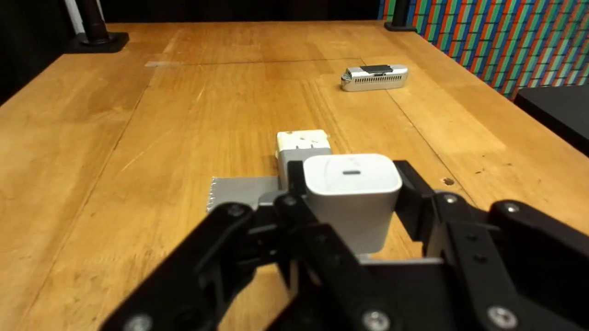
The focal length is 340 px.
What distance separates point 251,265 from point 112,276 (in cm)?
14.1

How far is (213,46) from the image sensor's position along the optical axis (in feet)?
1.858

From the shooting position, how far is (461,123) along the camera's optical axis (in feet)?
1.229

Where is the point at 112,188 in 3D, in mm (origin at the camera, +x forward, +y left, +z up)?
(280, 152, -17)

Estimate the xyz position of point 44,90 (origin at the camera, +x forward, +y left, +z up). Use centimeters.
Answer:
(42.2, 31.3, 9.6)

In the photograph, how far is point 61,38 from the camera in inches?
22.32

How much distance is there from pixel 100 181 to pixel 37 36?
1.245ft

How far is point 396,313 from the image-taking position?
0.071 m

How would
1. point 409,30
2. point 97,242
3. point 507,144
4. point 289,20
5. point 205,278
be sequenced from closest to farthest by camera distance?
point 205,278, point 97,242, point 507,144, point 409,30, point 289,20

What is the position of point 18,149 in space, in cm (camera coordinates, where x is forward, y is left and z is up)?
(32.2, 26.4, 1.7)

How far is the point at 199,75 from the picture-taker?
470 millimetres

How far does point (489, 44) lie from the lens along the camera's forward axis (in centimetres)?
93.5

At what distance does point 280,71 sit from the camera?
0.487 metres

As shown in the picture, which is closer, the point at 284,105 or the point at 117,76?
the point at 284,105

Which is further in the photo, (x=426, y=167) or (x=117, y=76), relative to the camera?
(x=117, y=76)

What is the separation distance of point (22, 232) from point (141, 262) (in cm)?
9.4

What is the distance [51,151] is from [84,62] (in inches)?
9.59

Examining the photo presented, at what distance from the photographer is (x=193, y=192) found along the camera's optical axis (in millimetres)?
276

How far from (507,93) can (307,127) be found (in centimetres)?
94.9

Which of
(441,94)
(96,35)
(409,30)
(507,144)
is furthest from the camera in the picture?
(409,30)

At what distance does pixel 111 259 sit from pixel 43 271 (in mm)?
40

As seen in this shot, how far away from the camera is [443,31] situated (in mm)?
896

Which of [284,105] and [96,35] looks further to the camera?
[96,35]
